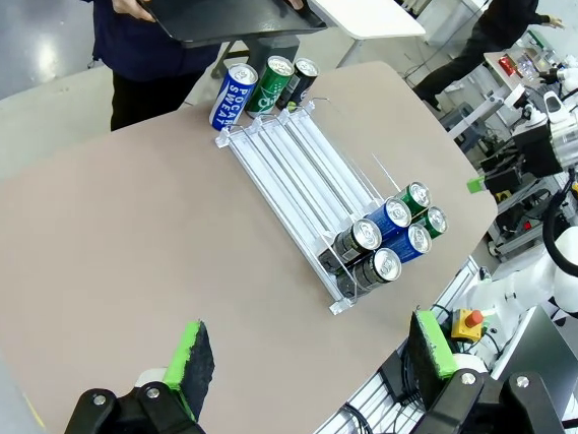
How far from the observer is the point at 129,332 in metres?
0.461

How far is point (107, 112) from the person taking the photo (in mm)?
1594

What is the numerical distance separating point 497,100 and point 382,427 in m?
1.915

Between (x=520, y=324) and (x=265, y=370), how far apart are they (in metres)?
0.907

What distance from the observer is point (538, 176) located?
0.480 meters

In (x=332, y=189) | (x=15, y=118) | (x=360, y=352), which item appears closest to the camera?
(x=360, y=352)

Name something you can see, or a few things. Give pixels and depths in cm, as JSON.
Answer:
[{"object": "whole can rack", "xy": [303, 172], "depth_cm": 70.8}]

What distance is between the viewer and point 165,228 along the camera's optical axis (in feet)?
1.803

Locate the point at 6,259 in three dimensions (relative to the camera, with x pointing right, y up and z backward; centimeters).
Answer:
(-40.8, -6.0, -41.9)

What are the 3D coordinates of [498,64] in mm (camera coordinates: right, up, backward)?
(1202, 875, -1749)

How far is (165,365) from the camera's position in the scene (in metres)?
0.463

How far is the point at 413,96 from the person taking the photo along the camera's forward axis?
1.056m

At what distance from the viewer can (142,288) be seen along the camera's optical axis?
1.627 ft

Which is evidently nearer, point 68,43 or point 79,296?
point 79,296

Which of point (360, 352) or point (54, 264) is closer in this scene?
point (54, 264)

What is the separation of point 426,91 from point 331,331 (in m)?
2.284

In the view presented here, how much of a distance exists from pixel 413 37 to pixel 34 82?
349.3 centimetres

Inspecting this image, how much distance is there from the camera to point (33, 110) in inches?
55.70
